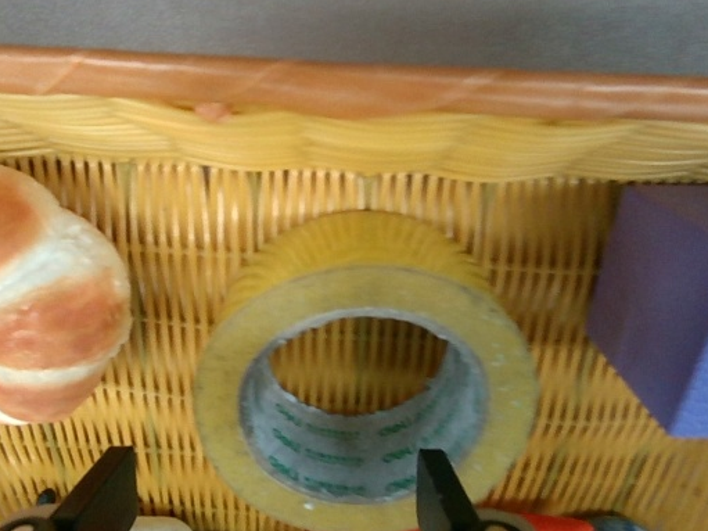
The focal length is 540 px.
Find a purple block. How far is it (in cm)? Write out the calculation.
Pixel: (669, 307)
Endpoints: (667, 186), (667, 430)
Apparent span = 430 - 186 = 244 px
Actual span ~ 7.9 cm
Depth = focal length * actual span / apparent span = 540 * 7.9 / 244 = 17.5 cm
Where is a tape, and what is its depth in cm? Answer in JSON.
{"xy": [327, 473], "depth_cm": 20.6}
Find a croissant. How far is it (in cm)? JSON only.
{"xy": [38, 282], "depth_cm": 16.3}
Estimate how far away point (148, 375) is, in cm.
23.0
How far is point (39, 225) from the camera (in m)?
0.17
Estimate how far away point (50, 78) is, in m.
0.12
